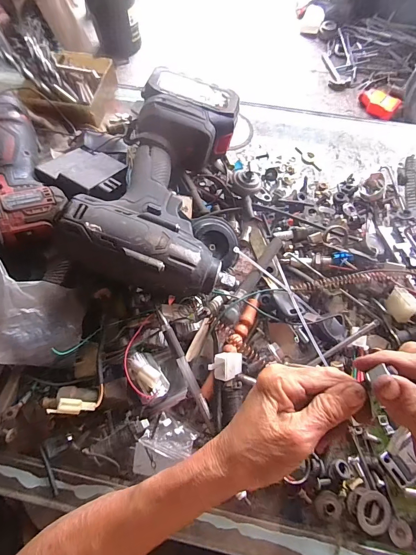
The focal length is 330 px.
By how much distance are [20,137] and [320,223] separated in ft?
1.201

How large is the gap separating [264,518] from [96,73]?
590mm

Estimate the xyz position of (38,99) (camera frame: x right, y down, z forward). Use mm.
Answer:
(-230, -241, 454)

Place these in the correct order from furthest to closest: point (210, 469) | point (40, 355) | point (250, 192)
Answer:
point (250, 192) > point (40, 355) > point (210, 469)

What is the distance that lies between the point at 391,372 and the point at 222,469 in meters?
0.132

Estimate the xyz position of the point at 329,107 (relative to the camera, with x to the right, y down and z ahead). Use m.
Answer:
(0.717, -0.997, 1.966)

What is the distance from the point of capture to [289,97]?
6.762ft

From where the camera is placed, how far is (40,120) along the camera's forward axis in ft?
1.489

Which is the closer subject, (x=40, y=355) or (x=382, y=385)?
(x=382, y=385)

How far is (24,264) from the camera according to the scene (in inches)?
13.66

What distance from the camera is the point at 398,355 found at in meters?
0.227

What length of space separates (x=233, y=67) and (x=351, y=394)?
2.411 metres

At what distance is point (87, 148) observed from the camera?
0.419 m

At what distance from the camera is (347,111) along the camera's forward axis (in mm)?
1938

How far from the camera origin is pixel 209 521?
301 mm

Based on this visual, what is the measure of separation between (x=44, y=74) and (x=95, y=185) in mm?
233

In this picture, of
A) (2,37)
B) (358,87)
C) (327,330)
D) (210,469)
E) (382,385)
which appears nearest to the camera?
(382,385)

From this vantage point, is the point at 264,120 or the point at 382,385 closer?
the point at 382,385

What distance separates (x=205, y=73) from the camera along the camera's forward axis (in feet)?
6.886

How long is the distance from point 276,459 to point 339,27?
2.714m

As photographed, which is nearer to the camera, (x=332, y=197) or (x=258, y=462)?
(x=258, y=462)

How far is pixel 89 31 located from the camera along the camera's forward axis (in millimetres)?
2088

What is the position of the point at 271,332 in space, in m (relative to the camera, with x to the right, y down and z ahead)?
(0.068, 0.059, 0.356)
